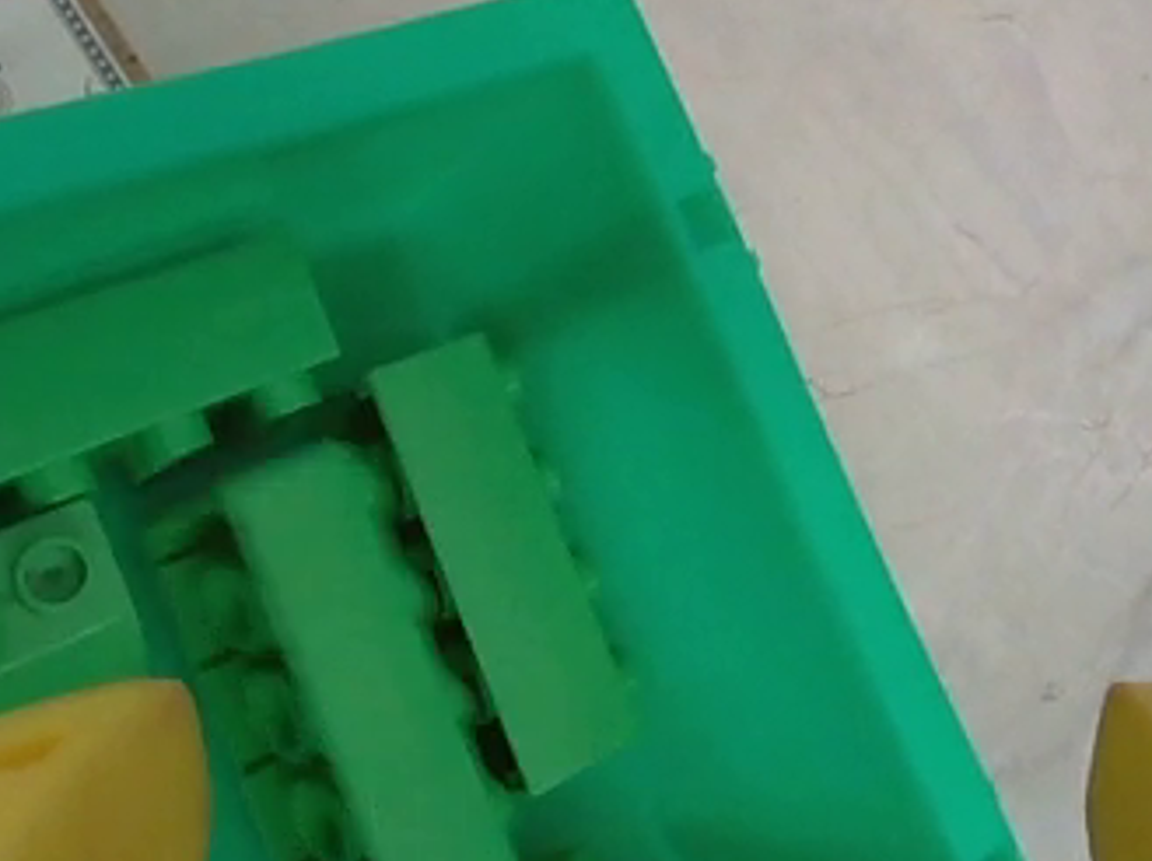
[request] If the green lego seen at [8, 621] is struck on the side facing away from the green brick seen at [554, 680], which way does it get knocked from the camera's view, right or left?
[reply] Right.
[request] In the camera's image, would moving the green lego seen at [8, 621] straight to the left head it toward the green brick seen at [554, 680]?
[reply] No.
